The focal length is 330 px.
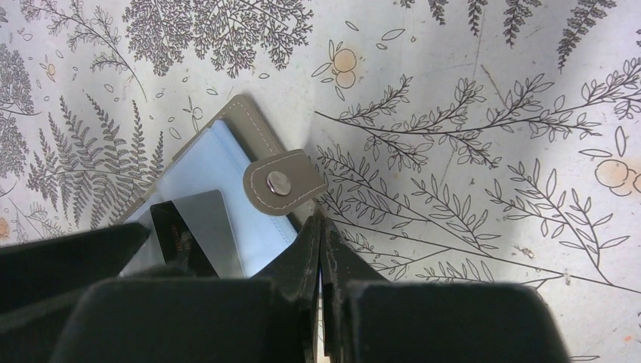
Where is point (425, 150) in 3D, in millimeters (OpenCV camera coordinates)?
(41, -14, 131)

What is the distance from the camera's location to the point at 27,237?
26.7 centimetres

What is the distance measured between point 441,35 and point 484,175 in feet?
0.182

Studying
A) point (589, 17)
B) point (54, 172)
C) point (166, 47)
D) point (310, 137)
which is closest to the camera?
point (589, 17)

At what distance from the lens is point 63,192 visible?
236 mm

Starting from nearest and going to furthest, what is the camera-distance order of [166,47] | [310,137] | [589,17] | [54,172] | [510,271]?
[589,17], [510,271], [310,137], [166,47], [54,172]

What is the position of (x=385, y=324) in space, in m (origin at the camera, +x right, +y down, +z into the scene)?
(0.006, 0.013, 0.031)

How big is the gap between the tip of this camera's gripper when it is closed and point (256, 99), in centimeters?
6.9

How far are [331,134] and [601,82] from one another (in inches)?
3.82

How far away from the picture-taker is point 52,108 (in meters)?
0.226

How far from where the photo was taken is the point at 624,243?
0.110 m

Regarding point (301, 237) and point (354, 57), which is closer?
point (301, 237)

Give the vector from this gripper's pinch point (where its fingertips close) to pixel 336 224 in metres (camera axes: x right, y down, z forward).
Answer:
(0.007, 0.000, 0.003)

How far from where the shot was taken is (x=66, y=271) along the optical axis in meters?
0.171

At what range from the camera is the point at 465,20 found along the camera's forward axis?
0.389 ft

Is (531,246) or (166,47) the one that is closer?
(531,246)

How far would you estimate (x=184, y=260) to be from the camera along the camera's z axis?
18.3 cm

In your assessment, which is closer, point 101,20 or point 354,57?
point 354,57

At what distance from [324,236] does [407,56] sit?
77 millimetres

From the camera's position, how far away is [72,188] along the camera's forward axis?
23.1 centimetres

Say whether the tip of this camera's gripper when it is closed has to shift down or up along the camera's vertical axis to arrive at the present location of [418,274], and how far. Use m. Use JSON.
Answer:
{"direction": "down", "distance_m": 0.020}

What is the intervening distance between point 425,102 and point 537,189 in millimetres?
52

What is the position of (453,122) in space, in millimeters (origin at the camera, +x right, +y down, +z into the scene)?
(50, -24, 126)

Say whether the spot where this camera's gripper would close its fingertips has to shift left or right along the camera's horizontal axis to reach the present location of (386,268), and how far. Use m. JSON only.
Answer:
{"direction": "right", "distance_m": 0.029}

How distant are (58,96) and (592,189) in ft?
0.988

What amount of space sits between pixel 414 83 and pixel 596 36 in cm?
5.8

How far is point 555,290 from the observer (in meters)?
0.121
